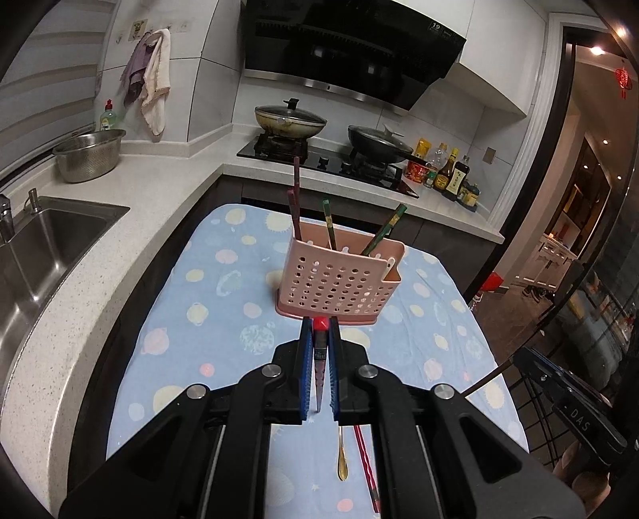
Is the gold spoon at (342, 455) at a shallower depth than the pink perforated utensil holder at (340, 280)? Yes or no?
Yes.
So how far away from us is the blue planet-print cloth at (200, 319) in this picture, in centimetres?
About 32.9 cm.
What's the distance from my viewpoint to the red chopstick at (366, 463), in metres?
About 0.226 m.
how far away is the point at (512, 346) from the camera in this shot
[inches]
About 62.3 in.
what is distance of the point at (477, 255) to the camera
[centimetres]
About 106.8 cm.
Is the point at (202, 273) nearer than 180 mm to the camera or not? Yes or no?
No.
